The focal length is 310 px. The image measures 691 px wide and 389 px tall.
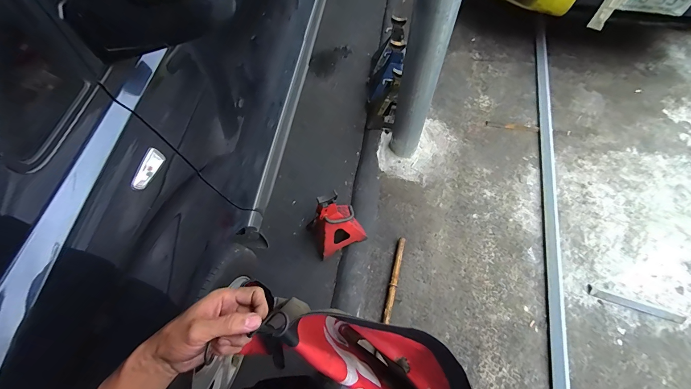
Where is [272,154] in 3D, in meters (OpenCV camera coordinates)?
(-0.320, -0.177, 1.356)

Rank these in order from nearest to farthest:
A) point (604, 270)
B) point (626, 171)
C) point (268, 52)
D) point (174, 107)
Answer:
point (174, 107), point (268, 52), point (604, 270), point (626, 171)

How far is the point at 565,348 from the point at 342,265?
3.466 ft

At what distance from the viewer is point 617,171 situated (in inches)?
68.76

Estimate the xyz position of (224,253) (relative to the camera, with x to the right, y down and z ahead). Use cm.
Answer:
(-40.3, 19.8, 103.2)

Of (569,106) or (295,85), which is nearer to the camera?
(295,85)

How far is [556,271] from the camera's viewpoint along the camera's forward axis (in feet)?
5.014

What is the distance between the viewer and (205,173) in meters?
0.833

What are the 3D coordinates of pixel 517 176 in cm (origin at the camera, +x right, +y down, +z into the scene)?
(99.2, -10.4, 177.6)

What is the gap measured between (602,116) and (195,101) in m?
2.240

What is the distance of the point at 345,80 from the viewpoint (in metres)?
2.207

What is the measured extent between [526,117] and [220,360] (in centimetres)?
209.6

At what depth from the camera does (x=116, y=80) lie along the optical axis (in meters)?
0.585

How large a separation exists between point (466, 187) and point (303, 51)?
1181mm

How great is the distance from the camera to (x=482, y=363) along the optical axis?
4.505ft

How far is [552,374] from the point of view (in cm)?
132.7

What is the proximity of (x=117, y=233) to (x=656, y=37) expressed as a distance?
2897mm

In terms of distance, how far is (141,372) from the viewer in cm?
34.5

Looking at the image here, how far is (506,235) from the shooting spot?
5.340ft

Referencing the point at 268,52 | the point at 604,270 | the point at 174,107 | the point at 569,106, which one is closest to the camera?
the point at 174,107

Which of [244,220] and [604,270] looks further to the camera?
[604,270]

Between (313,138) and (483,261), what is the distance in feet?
3.801
